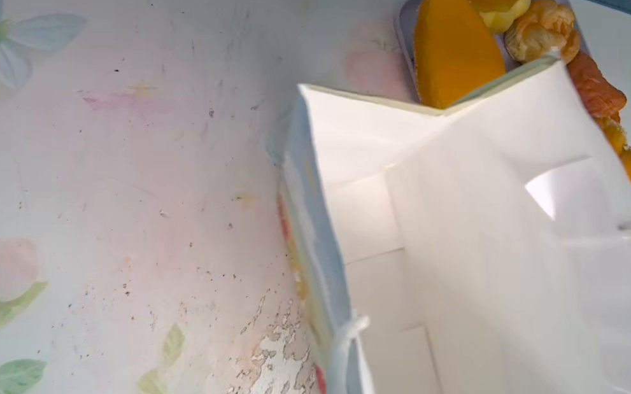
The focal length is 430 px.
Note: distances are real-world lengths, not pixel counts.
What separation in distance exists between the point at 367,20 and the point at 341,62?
63 mm

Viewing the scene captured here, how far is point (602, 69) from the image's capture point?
0.569 metres

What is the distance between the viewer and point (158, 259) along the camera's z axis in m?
0.387

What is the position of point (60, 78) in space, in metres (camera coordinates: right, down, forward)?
(-0.226, -0.100, 0.397)

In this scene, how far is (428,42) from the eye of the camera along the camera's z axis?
1.392 feet

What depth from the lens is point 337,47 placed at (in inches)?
18.55

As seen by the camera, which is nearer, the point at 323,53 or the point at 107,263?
the point at 107,263

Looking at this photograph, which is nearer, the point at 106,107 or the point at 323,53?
the point at 106,107

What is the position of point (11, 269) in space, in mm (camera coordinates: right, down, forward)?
(-239, 53, 361)

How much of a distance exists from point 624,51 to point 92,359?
73.9 cm

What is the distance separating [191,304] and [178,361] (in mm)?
44

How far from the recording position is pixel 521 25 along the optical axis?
1.604 ft

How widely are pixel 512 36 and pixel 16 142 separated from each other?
1.724 feet

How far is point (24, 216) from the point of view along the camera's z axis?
1.214ft

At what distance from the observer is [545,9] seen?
0.486 meters

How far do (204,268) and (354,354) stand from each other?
302 mm

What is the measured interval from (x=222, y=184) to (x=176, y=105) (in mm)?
84

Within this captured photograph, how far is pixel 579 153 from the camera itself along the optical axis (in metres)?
0.171

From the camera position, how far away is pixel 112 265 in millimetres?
377

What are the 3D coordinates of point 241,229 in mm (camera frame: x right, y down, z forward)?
(-67, 28, 409)

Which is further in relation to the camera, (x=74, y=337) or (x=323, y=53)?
(x=323, y=53)
